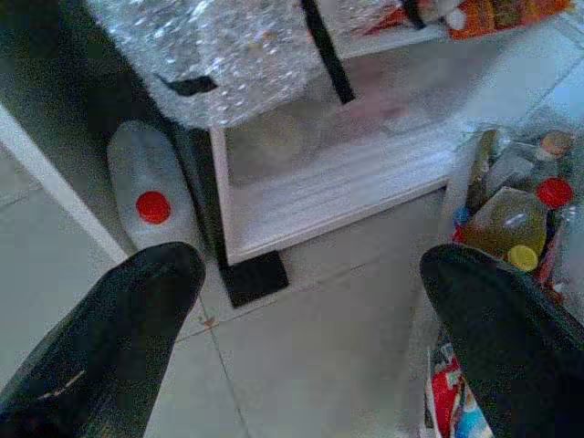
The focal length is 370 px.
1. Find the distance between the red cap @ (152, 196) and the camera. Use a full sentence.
The estimated depth of the red cap @ (152, 196) from the camera is 499 mm.
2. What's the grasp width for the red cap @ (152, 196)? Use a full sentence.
The true width of the red cap @ (152, 196) is 42 mm.
